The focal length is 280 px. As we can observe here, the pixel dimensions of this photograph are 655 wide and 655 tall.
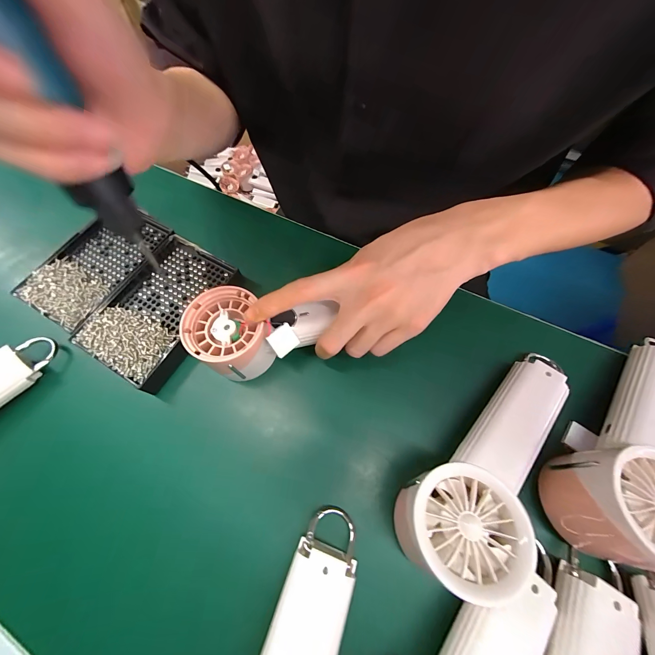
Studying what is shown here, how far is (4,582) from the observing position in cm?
20.1

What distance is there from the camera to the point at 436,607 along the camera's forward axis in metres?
0.182

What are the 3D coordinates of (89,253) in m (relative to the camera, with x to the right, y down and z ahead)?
(-0.250, -0.077, 0.295)

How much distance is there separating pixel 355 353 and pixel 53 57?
0.691 ft

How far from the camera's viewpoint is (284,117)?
278 mm

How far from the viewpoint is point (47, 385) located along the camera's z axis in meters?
0.257

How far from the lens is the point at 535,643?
0.160 m

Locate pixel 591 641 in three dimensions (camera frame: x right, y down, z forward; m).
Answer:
(0.152, 0.182, 0.162)

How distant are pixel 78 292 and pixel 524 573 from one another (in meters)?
0.390

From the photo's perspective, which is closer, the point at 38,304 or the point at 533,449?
the point at 533,449

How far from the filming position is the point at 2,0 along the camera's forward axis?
95mm

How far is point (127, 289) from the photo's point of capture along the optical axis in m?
0.273

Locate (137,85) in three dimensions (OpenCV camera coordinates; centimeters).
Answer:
(-9.0, -11.4, 13.3)

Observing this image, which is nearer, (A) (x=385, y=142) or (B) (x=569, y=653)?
(B) (x=569, y=653)

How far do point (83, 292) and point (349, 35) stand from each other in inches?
11.80

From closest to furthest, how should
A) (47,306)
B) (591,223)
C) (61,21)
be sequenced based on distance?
(61,21) < (591,223) < (47,306)

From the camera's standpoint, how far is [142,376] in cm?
23.4

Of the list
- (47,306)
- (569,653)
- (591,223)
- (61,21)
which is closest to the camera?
(61,21)

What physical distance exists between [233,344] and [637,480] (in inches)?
10.60

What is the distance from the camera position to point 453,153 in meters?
0.220

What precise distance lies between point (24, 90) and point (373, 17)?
177 mm

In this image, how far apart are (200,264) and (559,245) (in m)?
0.324

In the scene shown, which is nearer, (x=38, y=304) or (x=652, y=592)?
(x=652, y=592)
